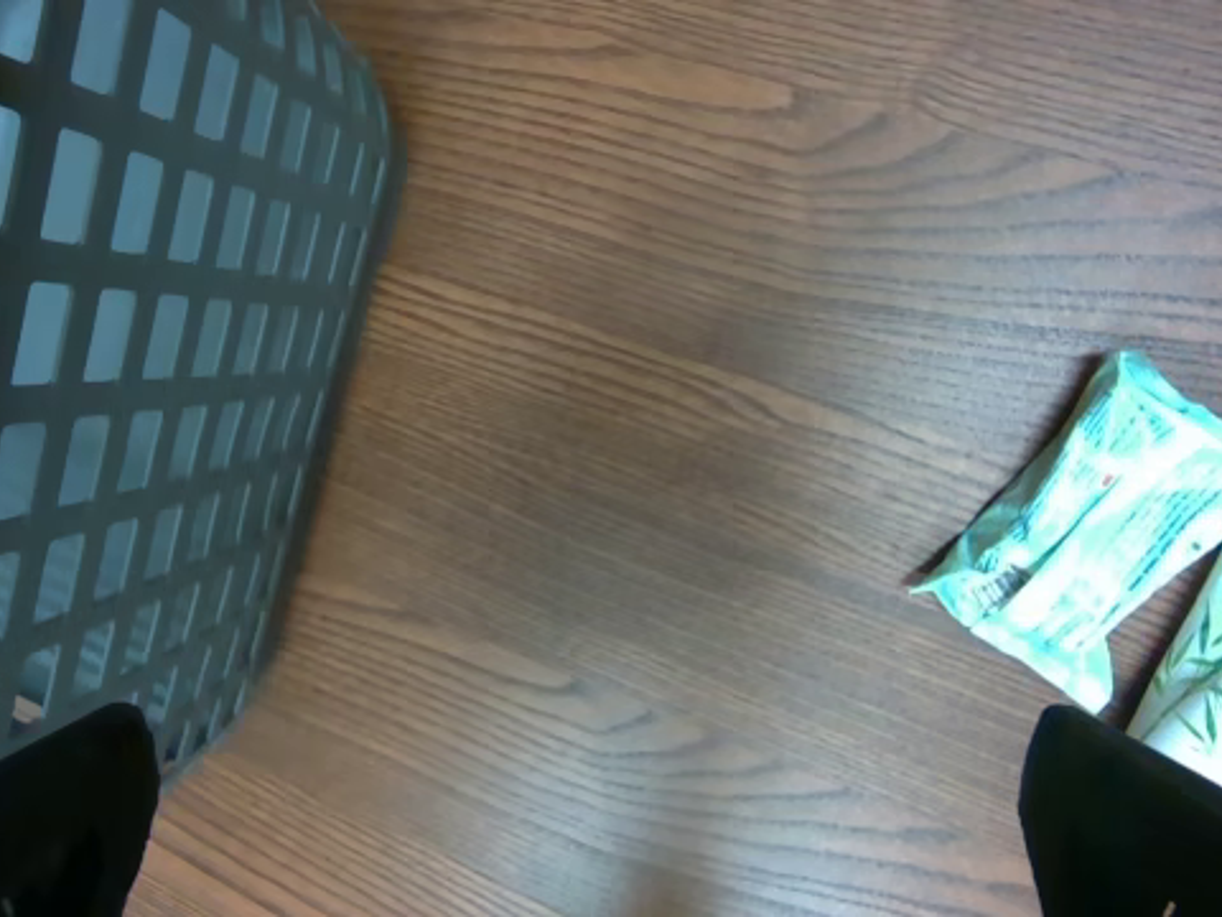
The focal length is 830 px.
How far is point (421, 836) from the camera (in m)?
0.434
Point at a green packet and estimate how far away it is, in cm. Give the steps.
Pixel: (1149, 480)
Edge pixels: (1006, 651), (1206, 410)
Apparent size = √((1206 - 1006)² + (651 - 410)²) = 313 px
Actual size ≈ 11.6 cm
Distance from the camera = focal length · actual size / apparent size = 830 · 11.6 / 313 = 30.8 cm
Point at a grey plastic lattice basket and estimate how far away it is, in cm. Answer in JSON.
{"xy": [92, 202], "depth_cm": 20.0}
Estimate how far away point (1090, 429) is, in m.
0.314
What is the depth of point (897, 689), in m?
0.367
